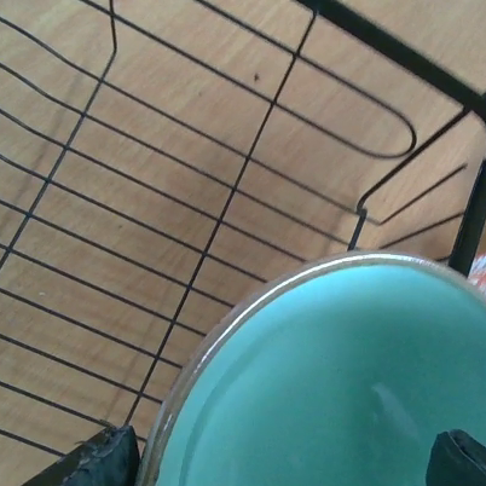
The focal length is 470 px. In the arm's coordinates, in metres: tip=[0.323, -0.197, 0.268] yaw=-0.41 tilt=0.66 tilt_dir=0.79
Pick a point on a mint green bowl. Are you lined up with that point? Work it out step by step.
Mint green bowl: at (299, 423)
Where the gripper would land if lowered straight down: (243, 425)
Gap right in the picture ≈ 0.019 m
Gap up in the picture ≈ -0.001 m
Picture right, in the arm's axes = (cos(yaw), sin(yaw)) = (cos(-0.41), sin(-0.41)) = (0.917, -0.399)
Picture up, in the arm's axes = (-sin(yaw), cos(yaw)) = (0.399, 0.917)
Move = gap right · picture right + gap up · picture up = 0.019 · (0.917, -0.399) + (-0.001) · (0.399, 0.917) = (0.017, -0.008) m
Goal = tip + move = (0.323, -0.197) + (0.017, -0.008) = (0.340, -0.205) m
Length of the move = √(0.017² + (-0.008)²) = 0.019 m
Lined up (within 0.02 m)? 0.019 < 0.02, so yes
